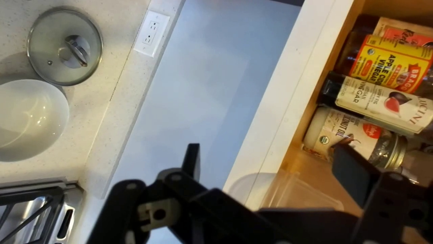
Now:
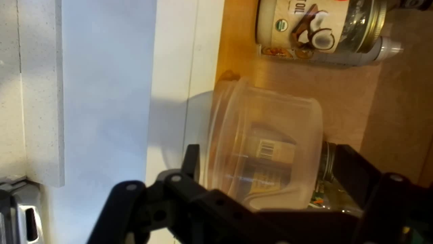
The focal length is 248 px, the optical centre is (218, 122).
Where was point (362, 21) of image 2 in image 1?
[385, 156]
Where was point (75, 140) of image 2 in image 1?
[128, 165]
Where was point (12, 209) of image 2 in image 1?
[59, 205]
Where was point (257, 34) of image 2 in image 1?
[304, 138]
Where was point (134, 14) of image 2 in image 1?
[211, 86]
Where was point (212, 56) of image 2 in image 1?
[278, 160]
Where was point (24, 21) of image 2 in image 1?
[128, 67]
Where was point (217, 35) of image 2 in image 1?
[285, 150]
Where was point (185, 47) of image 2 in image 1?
[263, 149]
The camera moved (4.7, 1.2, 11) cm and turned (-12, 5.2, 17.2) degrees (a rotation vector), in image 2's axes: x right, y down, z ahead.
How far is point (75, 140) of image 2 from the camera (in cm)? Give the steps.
Match in image 1: (128, 165)
Lens distortion: small
Corrected for the turn = (128, 165) rotated by (12, -5.2, -17.2) degrees = (114, 142)
Parallax in x = 114 - 75 = 39 px
Pixels from centre = 114 - 218 = -104 px
Depth = (focal length * move right - pixels from centre * move ahead) / parallax = (248 * 4.7 - (-104) * 11) / 39 = (1165.6 - (-1144)) / 39 = 2309.6 / 39 = 59.2 cm
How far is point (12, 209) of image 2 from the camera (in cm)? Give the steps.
Match in image 1: (59, 205)
Lens distortion: small
Corrected for the turn = (59, 205) rotated by (12, -5.2, -17.2) degrees = (62, 199)
Parallax in x = 62 - 12 = 50 px
Pixels from centre = 62 - 218 = -156 px
Depth = (focal length * move right - pixels from centre * move ahead) / parallax = (248 * 4.7 - (-156) * 11) / 50 = (1165.6 - (-1716)) / 50 = 2881.6 / 50 = 57.6 cm
